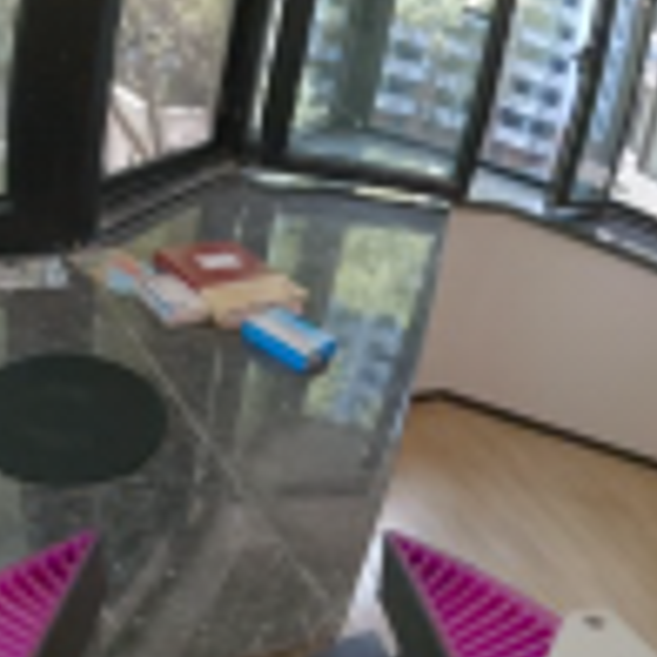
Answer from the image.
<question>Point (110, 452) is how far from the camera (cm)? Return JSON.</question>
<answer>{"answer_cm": 54}</answer>
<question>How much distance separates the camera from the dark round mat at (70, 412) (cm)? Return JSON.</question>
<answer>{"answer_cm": 57}</answer>
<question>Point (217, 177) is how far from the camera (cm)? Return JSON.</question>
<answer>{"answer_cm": 140}</answer>
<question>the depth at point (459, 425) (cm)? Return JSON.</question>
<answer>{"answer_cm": 235}</answer>
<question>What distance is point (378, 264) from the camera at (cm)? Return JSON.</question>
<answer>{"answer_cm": 116}</answer>
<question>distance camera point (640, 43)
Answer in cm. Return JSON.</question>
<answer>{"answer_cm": 205}</answer>
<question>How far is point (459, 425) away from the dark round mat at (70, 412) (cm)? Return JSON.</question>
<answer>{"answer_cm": 198}</answer>
